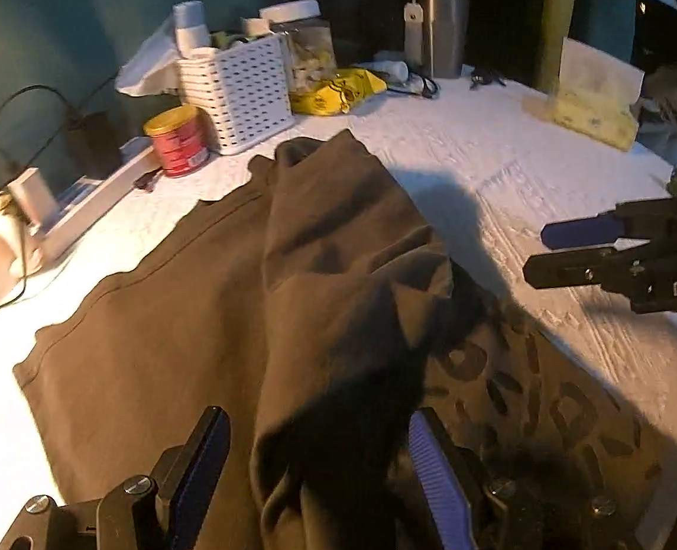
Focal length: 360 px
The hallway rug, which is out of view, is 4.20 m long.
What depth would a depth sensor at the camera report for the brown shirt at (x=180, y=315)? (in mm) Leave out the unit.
193

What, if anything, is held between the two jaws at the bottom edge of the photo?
Nothing; the jaws are open

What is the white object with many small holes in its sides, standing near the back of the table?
A plastic basket

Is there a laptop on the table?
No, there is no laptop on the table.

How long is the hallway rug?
4.20 m

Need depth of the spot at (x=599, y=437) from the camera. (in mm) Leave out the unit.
141

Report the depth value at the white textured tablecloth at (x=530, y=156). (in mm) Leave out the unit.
333

